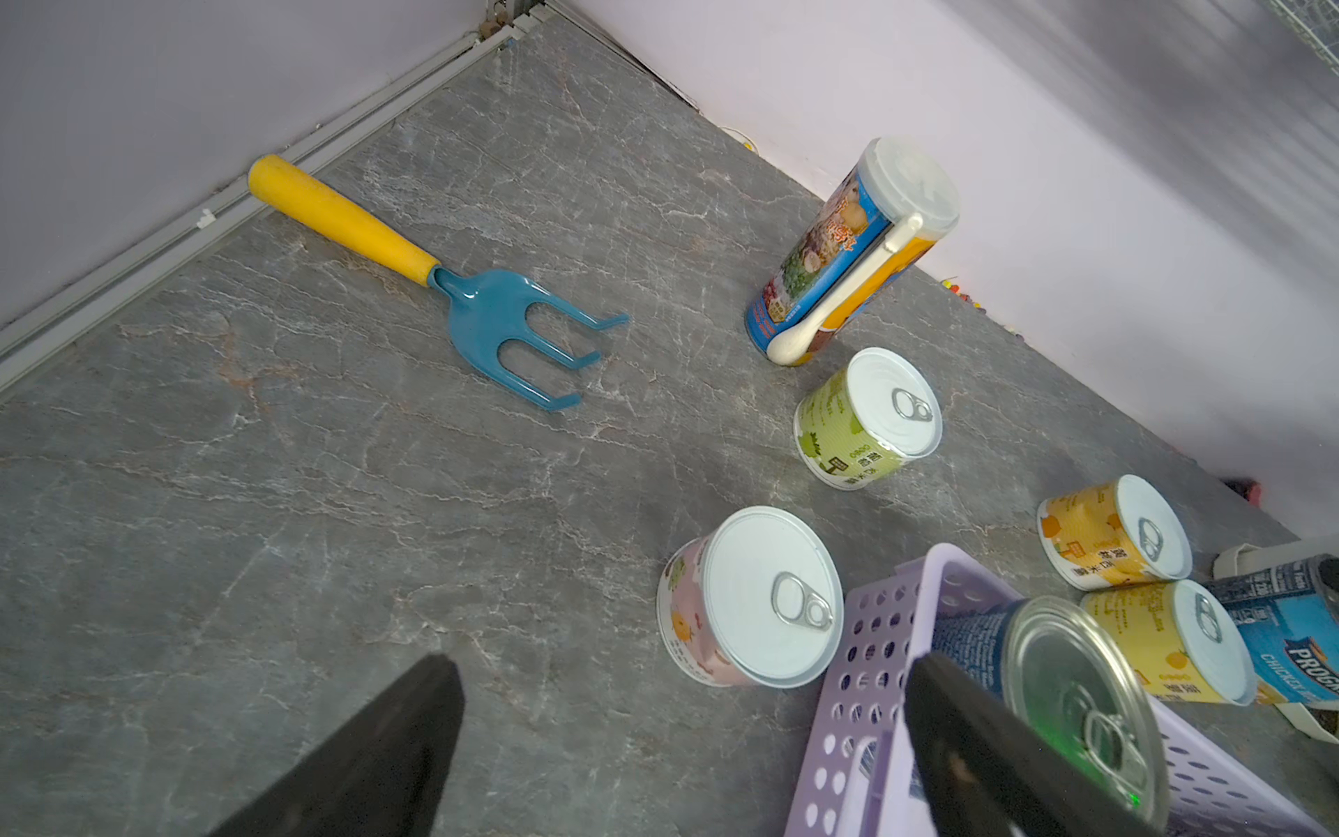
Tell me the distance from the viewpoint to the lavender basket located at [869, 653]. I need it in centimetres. about 25.6 centimetres
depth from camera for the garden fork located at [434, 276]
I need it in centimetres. about 27.9 centimetres
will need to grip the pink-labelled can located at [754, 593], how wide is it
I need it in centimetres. about 9.4 centimetres
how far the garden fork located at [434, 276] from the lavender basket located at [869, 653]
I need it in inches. about 12.6 inches
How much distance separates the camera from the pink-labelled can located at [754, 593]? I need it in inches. about 8.6 inches
